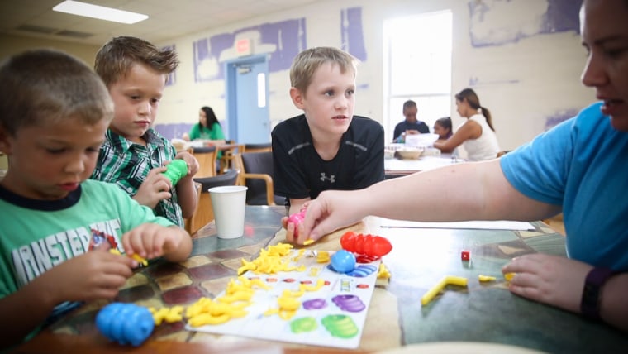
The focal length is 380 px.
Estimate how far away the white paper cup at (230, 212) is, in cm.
107.8
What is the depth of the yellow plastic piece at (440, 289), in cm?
71.8
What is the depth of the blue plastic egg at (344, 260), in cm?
80.6
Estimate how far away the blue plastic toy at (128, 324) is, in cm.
54.4
